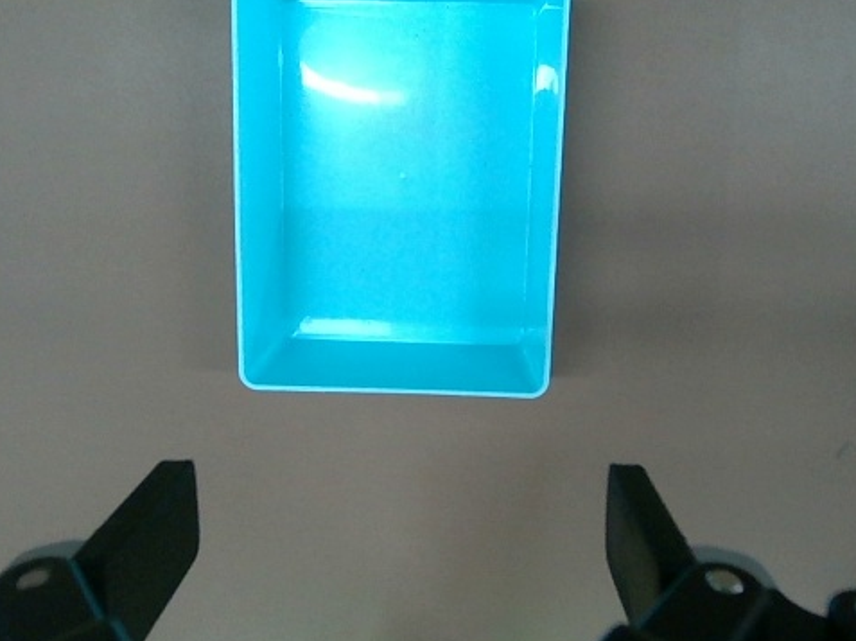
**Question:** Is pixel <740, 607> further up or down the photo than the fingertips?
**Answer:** down

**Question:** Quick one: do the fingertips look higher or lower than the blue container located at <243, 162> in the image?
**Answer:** lower

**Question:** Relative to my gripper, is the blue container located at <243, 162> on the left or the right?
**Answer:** left

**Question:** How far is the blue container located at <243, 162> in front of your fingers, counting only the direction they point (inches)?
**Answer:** 14.7 in

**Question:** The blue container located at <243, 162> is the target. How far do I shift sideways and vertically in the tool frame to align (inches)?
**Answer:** left: 5.7 in / up: 3.5 in

